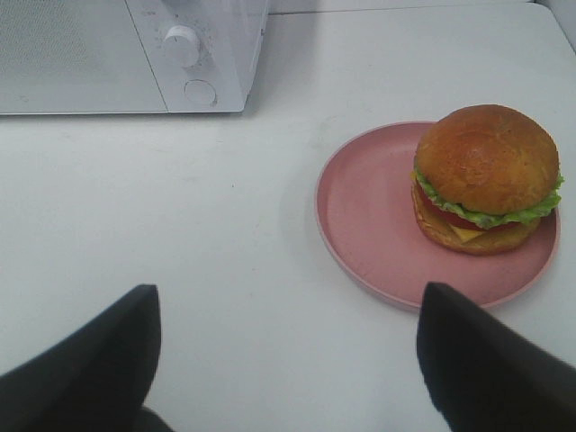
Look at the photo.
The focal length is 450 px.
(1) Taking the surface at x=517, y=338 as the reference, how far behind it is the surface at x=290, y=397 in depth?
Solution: About 23.7 centimetres
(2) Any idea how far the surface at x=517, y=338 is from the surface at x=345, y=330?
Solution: About 27.7 centimetres
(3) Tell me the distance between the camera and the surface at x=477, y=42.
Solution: About 59.5 centimetres
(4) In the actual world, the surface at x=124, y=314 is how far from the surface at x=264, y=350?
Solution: About 27.3 centimetres
